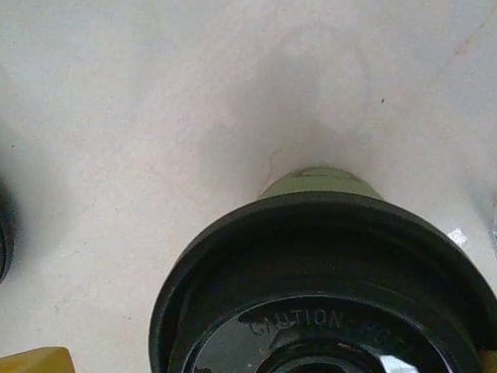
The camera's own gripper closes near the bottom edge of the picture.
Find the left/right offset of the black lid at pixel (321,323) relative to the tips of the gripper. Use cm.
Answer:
right 1.0
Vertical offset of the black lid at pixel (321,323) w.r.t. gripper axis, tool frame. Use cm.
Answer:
up 2.0
